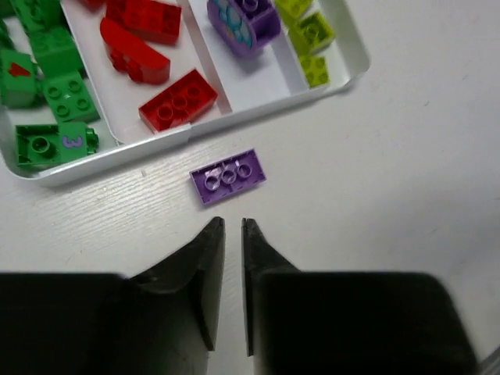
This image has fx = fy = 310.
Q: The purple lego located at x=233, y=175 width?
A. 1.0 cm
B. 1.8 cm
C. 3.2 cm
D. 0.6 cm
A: C.
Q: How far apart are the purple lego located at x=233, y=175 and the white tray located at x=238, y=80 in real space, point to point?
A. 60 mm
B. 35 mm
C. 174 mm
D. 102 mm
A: D.
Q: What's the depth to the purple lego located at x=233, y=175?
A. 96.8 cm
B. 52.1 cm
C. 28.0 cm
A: C.
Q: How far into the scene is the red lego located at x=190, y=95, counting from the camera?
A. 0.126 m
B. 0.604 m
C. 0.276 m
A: C.
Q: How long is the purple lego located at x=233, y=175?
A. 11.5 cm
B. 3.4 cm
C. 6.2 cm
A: C.
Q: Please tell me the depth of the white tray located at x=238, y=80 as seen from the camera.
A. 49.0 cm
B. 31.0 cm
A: B.
